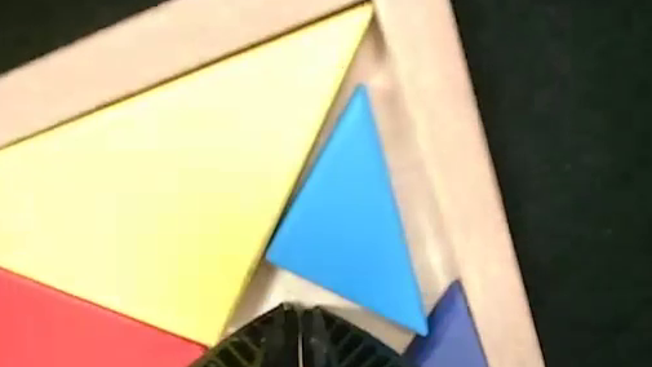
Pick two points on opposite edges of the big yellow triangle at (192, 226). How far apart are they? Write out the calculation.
Physical size ≈ 4.7 cm
Edges: (139, 95), (228, 315)
Size in pixels = √((228 - 139)² + (315 - 95)²) = 237 px
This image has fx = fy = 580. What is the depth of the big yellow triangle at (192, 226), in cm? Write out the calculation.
Depth = focal length · physical size / size in pixels = 580 · 4.7 / 237 = 11.5 cm
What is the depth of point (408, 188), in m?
0.112
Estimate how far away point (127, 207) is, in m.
0.113
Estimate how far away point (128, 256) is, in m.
0.118
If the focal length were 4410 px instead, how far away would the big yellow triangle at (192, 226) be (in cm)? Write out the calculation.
Depth = focal length · physical size / size in pixels = 4410 · 4.7 / 237 = 87.5 cm
